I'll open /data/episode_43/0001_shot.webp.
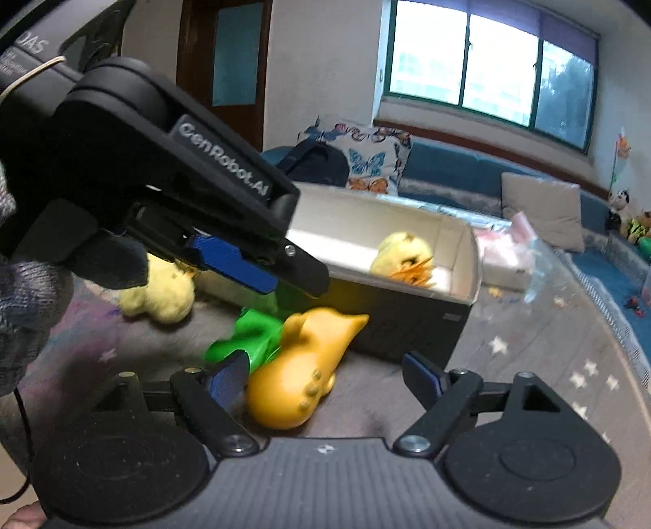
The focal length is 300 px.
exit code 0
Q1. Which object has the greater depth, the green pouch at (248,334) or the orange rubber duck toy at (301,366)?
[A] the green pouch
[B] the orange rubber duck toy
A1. [A]

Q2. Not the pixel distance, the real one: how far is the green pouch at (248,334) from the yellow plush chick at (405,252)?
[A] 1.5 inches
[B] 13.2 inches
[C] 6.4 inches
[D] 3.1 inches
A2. [C]

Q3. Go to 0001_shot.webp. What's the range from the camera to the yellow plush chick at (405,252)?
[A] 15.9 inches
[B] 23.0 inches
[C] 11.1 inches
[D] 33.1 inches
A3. [C]

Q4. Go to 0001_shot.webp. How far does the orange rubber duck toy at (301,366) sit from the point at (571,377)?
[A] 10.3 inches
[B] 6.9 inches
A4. [A]

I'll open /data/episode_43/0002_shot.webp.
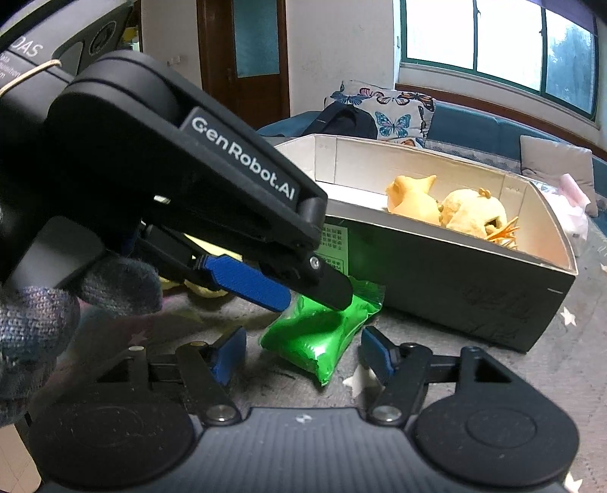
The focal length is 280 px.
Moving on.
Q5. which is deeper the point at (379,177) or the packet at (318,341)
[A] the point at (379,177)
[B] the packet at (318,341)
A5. [A]

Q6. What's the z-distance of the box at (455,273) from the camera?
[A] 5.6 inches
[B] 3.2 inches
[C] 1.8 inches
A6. [A]

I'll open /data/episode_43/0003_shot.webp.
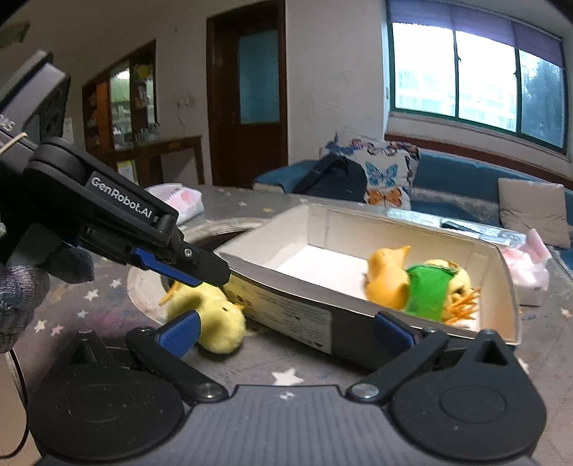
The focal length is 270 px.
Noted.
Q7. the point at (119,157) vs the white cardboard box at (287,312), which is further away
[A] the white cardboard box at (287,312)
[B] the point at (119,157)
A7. [B]

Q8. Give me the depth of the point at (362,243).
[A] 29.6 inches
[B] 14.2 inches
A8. [B]

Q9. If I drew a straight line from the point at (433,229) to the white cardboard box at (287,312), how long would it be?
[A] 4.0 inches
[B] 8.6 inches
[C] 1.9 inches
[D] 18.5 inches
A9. [B]

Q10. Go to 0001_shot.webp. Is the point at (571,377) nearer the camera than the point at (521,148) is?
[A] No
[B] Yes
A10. [B]

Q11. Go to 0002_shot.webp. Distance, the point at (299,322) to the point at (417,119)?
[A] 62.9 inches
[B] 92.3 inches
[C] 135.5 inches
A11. [A]

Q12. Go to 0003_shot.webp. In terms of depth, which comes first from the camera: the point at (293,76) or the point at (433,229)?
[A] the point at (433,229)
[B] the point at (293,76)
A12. [A]

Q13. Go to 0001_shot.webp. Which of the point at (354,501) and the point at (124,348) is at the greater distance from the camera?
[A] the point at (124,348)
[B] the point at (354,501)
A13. [A]

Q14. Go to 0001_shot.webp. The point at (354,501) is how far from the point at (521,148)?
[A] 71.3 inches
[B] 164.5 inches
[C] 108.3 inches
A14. [C]

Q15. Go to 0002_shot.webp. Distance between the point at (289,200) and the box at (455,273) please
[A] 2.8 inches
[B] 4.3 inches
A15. [B]

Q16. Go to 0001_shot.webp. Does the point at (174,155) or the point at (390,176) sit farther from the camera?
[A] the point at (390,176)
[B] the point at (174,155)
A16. [A]

